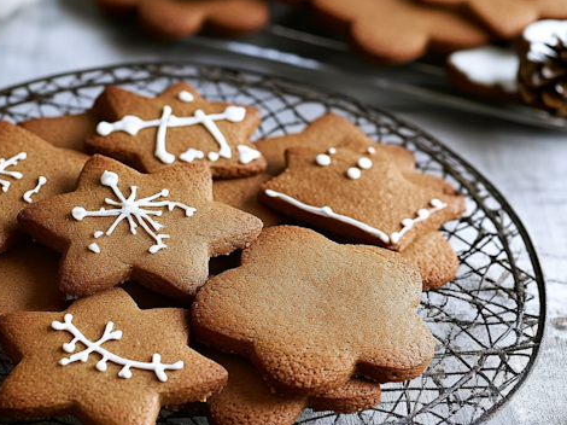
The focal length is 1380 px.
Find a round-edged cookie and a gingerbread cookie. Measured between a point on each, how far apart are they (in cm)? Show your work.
Round-edged cookie: pixel (317, 313), depth ≈ 50.4 cm
Gingerbread cookie: pixel (139, 228), depth ≈ 52.1 cm
Offset across the image ≈ 7.2 cm
Depth offset = 52.1 - 50.4 = 1.7 cm
Distance = sqrt(offset across the image^2 + depth offset^2) = sqrt(7.2^2 + 1.7^2) = 7.4 cm
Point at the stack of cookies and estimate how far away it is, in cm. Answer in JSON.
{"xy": [150, 248], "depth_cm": 51.3}
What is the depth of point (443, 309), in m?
0.55
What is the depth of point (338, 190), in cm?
55.1
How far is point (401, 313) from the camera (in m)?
0.51
